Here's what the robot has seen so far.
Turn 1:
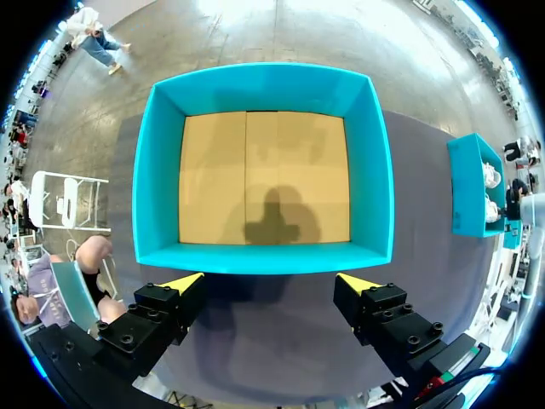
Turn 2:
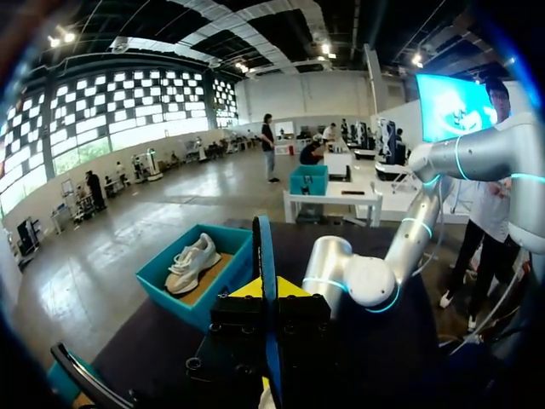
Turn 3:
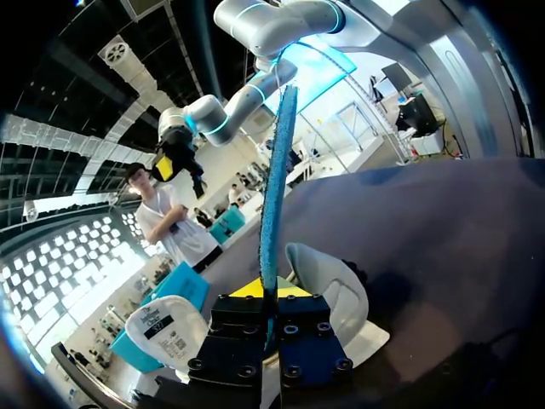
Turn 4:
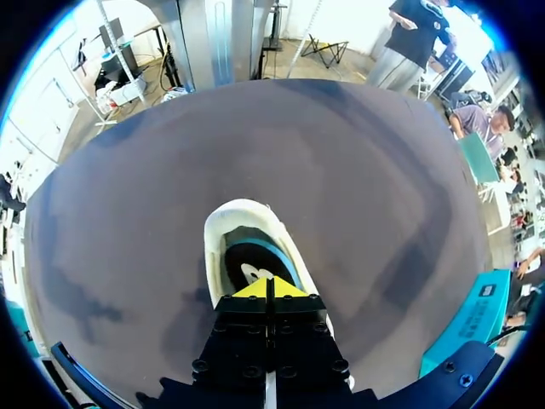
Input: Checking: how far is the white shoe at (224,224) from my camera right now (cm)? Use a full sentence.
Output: Relative to the camera, the white shoe at (224,224) sits at a depth of 10.8 cm.
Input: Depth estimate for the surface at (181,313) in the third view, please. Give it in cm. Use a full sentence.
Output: The depth of the surface at (181,313) in the third view is 13.7 cm.
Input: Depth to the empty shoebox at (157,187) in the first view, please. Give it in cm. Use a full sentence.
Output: The distance from the camera to the empty shoebox at (157,187) in the first view comes out to 26.7 cm.
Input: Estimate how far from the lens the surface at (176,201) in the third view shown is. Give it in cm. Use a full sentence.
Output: The z-distance from the camera to the surface at (176,201) in the third view shown is 121.3 cm.
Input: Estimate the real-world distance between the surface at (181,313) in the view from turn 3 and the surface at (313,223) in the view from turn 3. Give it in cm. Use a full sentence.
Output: A straight line from the surface at (181,313) in the view from turn 3 to the surface at (313,223) in the view from turn 3 would be 36.6 cm long.
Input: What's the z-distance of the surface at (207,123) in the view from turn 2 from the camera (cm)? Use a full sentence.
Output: The distance between the lens and the surface at (207,123) in the view from turn 2 is 798.3 cm.
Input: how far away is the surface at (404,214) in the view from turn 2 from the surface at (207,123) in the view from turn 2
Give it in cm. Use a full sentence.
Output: Between the surface at (207,123) in the view from turn 2 and the surface at (404,214) in the view from turn 2, the distance is 895.0 cm.
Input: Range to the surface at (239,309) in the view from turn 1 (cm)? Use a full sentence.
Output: The surface at (239,309) in the view from turn 1 is at a depth of 34.6 cm.
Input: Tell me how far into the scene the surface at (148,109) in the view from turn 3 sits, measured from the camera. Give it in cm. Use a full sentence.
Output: The camera sees the surface at (148,109) in the view from turn 3 at a depth of 371.4 cm.
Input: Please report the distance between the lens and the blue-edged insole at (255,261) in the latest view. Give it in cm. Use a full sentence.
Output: From the lens, the blue-edged insole at (255,261) in the latest view is about 12.0 cm away.
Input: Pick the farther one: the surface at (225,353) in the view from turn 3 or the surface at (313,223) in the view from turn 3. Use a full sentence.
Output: Checking the surface at (225,353) in the view from turn 3 against the surface at (313,223) in the view from turn 3, the farther from the camera turns out to be the surface at (313,223) in the view from turn 3.
